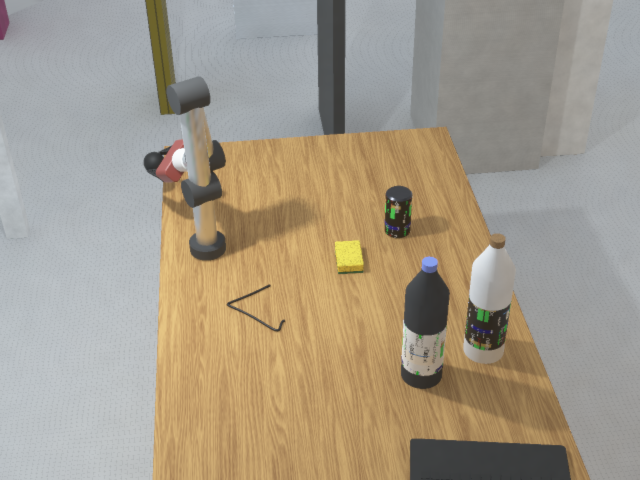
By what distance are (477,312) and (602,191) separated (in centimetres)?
190.1

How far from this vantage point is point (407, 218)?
2.371 metres

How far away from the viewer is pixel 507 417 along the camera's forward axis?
1.938 m

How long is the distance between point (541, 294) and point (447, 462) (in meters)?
1.495

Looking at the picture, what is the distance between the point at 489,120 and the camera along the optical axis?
3641 millimetres

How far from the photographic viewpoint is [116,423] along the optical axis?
280.0 centimetres

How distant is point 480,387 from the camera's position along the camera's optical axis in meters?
2.003

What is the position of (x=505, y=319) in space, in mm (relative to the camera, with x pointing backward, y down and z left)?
(-1994, 166, -388)

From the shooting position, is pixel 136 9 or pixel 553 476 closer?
pixel 553 476

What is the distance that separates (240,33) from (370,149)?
220.7 cm

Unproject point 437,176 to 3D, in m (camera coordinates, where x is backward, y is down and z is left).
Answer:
(-2.619, -0.175, -0.323)

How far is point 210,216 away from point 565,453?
0.981m

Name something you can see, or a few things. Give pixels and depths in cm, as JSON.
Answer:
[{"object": "sponge", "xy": [349, 257], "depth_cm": 230.5}]

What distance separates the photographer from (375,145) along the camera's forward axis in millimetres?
2747

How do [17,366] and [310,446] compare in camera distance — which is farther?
[17,366]

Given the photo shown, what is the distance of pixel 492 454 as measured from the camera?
1.849m

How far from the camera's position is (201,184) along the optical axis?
2.225 meters

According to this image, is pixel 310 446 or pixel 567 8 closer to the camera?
pixel 310 446
